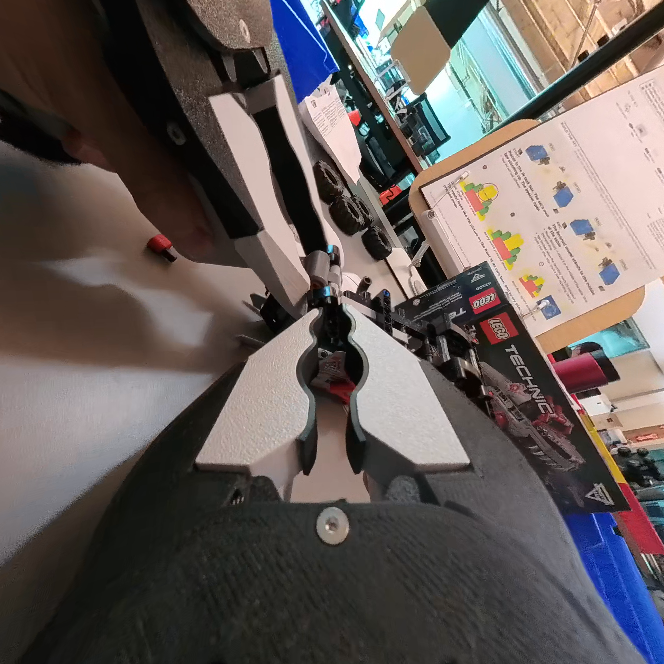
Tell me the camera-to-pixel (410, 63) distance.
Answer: approximately 154.5cm
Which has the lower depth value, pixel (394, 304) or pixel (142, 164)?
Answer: pixel (142, 164)
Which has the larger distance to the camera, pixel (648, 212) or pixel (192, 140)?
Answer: pixel (648, 212)
